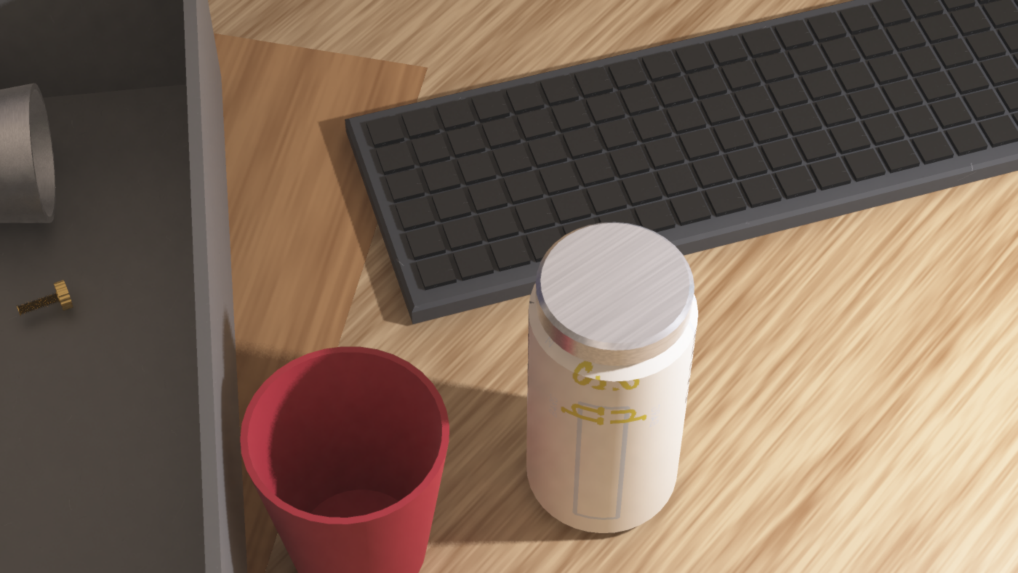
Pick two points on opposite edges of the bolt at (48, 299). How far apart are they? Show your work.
Physical size: about 2.6 cm
Edge pixels: (18, 310), (68, 293)
Size in the image = sqrt((68 - 18)^2 + (310 - 293)^2) = 53 px
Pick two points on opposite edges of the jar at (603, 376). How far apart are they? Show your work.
Physical size: about 6.7 cm
Edge pixels: (528, 373), (689, 381)
Size in the image = sqrt((689 - 528)^2 + (381 - 373)^2) = 161 px
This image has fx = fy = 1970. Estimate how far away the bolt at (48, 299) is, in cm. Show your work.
Distance = focal length * physical size / size in the image = 1970 * 2.6 / 53 = 96.6 cm
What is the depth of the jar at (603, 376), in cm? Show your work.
Distance = focal length * physical size / size in the image = 1970 * 6.7 / 161 = 82.0 cm
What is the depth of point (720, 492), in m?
0.913
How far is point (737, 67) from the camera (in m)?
1.046
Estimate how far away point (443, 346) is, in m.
0.962
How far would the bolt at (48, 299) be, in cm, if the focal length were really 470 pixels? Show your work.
Distance = focal length * physical size / size in the image = 470 * 2.6 / 53 = 23.1 cm
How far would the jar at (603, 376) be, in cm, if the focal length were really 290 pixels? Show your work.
Distance = focal length * physical size / size in the image = 290 * 6.7 / 161 = 12.1 cm
